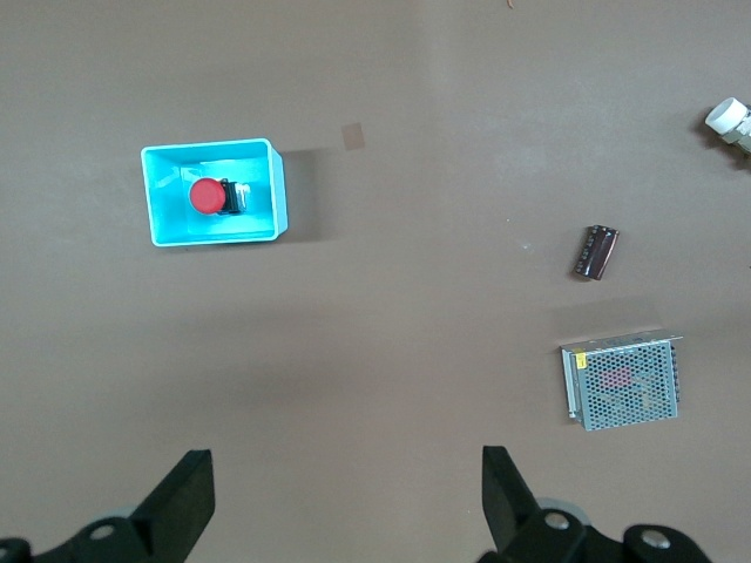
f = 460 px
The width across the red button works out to 3.8 centimetres.
